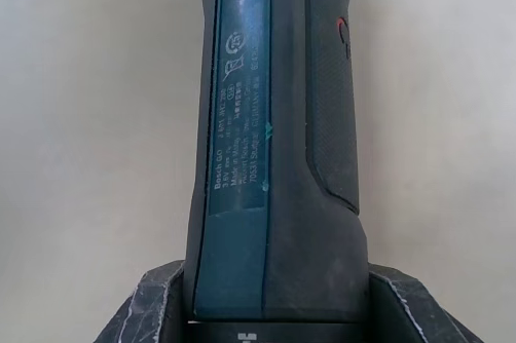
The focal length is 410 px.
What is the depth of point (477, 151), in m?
0.113
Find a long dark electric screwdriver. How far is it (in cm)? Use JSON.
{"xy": [277, 275], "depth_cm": 7.0}
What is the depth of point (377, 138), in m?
0.118
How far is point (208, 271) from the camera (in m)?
0.075
